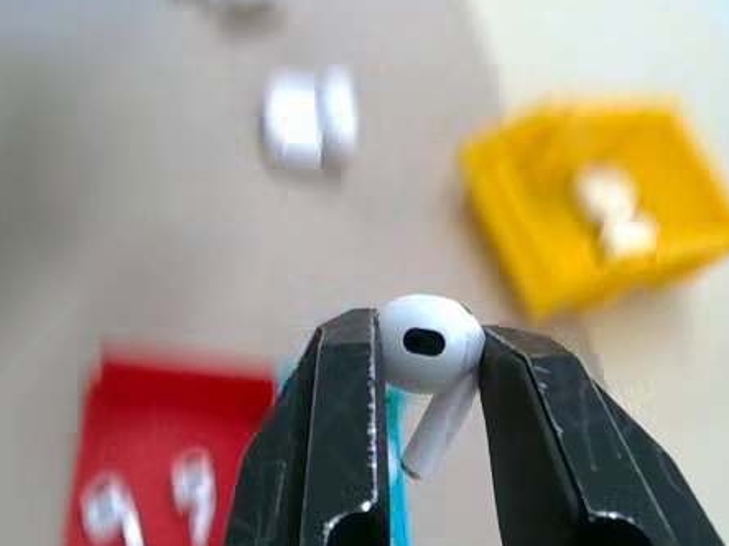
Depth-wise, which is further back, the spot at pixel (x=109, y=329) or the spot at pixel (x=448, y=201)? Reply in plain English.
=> That would be the spot at pixel (x=448, y=201).
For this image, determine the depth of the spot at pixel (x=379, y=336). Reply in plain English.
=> Around 3.6 inches.
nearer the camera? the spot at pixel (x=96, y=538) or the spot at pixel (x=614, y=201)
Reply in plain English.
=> The spot at pixel (x=96, y=538) is nearer.
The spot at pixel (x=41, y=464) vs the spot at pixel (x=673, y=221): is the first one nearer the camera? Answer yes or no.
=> yes
